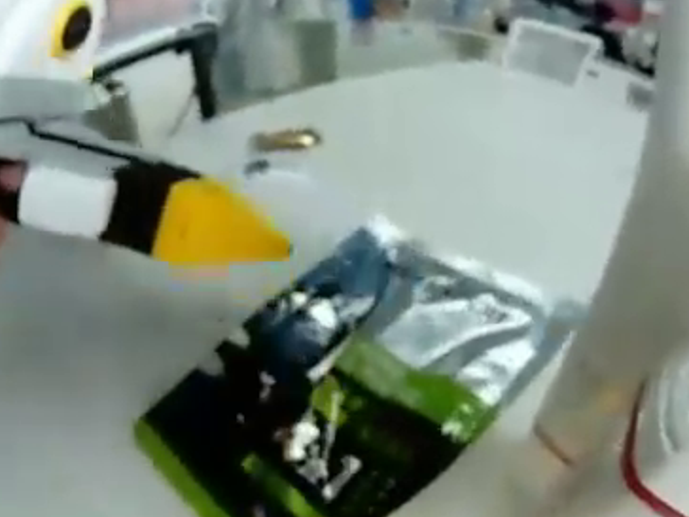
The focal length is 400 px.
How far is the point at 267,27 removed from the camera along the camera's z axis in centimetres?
305.0

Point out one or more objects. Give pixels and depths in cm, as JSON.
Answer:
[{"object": "flat silver-and-green sachet", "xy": [358, 389], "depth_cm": 14.4}]

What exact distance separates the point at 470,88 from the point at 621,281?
0.630 meters

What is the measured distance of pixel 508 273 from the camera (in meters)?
0.210

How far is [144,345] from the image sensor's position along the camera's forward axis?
17.4 centimetres

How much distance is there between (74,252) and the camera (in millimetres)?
250

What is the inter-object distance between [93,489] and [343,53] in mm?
2957

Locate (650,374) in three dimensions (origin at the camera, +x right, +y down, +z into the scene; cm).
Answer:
(5.9, 1.9, 5.9)

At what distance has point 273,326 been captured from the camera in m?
0.170

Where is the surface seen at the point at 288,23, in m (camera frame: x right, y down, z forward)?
(-0.456, -2.022, 2.981)

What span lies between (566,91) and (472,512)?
2.826 ft

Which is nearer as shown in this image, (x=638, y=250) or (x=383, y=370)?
(x=638, y=250)

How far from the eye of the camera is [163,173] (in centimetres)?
12.1

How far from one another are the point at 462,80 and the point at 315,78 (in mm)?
2895

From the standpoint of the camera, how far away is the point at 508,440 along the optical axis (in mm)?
130

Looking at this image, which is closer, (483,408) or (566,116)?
(483,408)

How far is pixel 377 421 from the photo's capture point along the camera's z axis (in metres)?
0.134

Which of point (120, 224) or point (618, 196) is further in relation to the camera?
point (618, 196)
